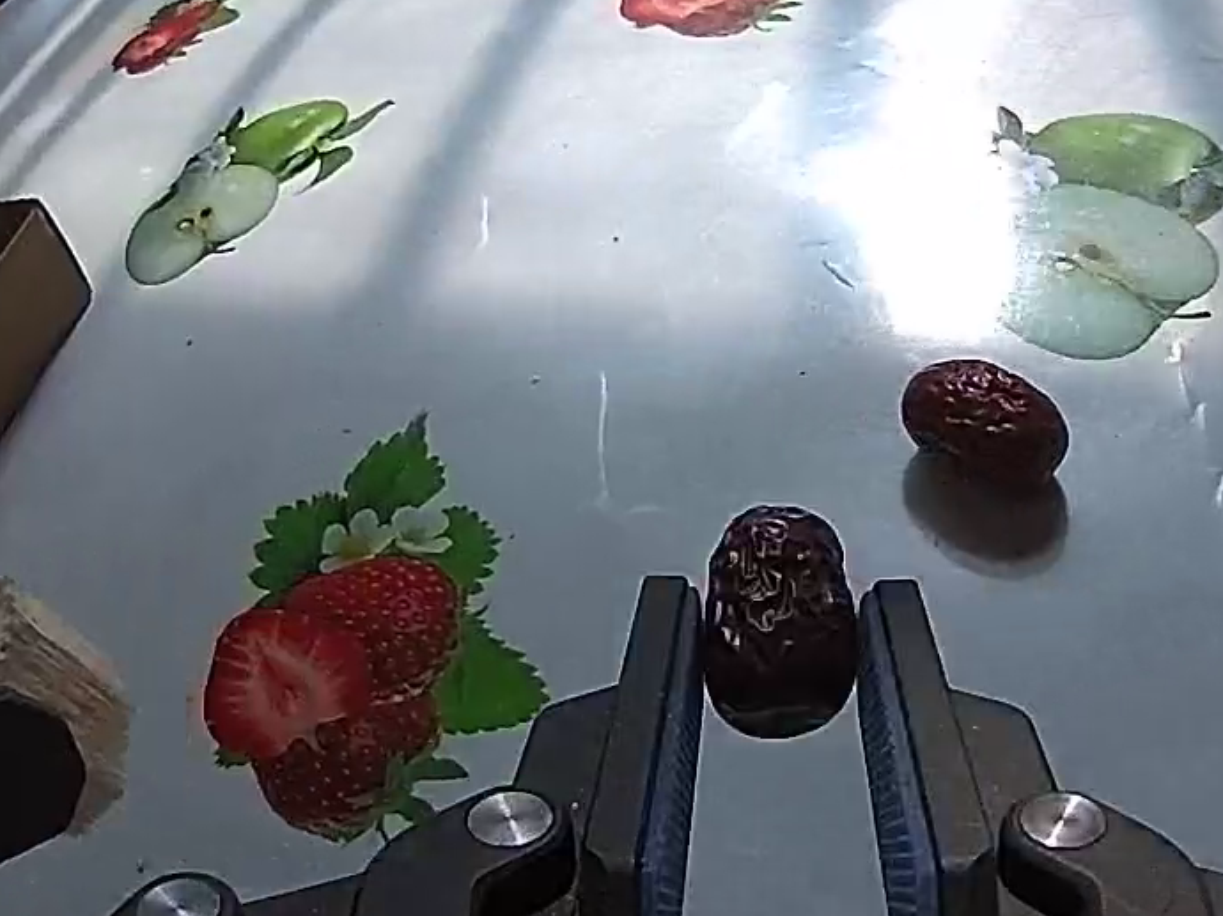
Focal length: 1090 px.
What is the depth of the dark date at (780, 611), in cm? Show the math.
True span ≈ 2.7 cm
Opposite edges: (780, 507), (780, 736)
Span in the image = 736 − 507 = 229 px
Depth = focal length × true span ÷ span in the image = 1090 × 2.7 ÷ 229 = 12.9 cm
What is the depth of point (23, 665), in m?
0.11
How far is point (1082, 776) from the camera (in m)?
0.16
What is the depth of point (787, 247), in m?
0.26
